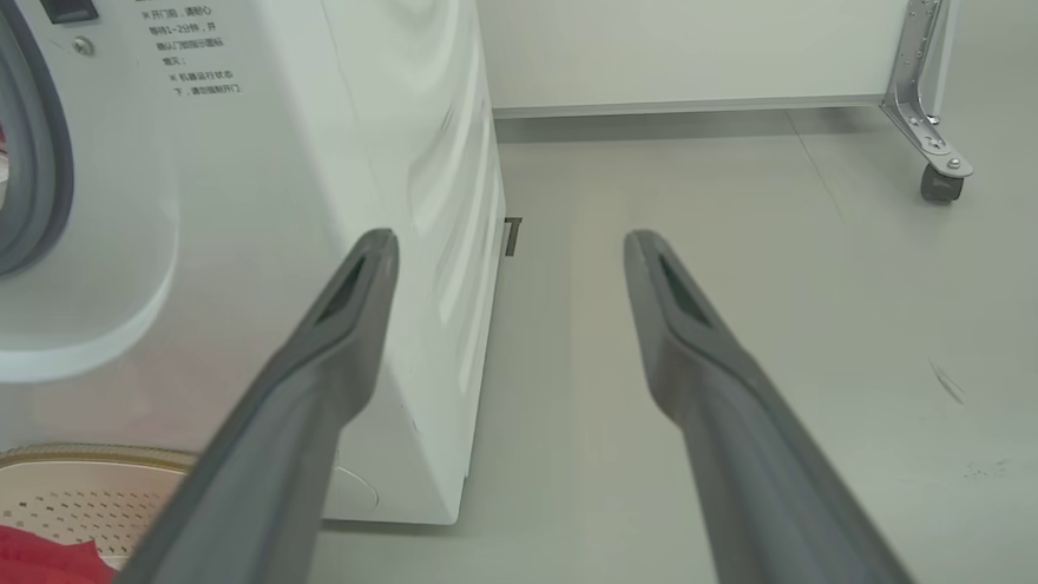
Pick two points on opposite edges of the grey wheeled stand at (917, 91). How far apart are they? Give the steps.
True size ~ 25.8 cm
Edge pixels: (904, 19), (938, 201)
Size in the image = sqrt((938 - 904)**2 + (201 - 19)**2) = 185 px
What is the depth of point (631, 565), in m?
0.477
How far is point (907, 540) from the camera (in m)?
0.456
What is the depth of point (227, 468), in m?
0.067
